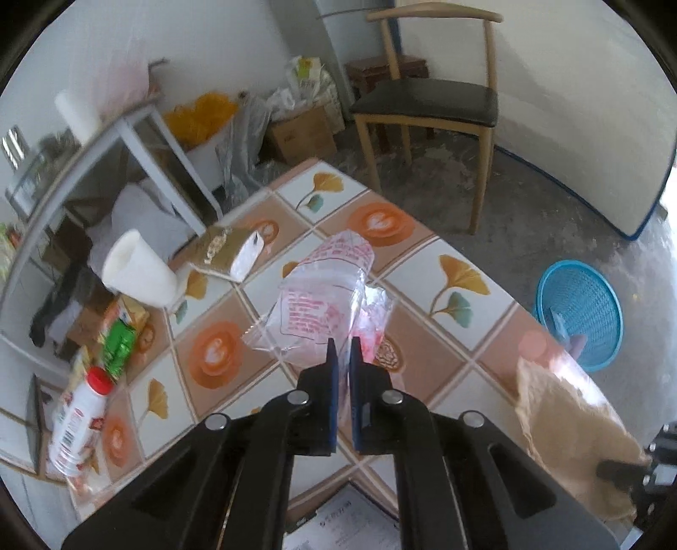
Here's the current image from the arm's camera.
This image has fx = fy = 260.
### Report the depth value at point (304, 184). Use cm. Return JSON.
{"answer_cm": 30.8}

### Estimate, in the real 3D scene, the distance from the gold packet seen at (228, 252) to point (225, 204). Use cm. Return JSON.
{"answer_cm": 98.8}

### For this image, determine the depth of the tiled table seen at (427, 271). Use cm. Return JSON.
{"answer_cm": 20.1}

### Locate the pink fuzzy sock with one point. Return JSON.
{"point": null}

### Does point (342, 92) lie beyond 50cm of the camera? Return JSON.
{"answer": true}

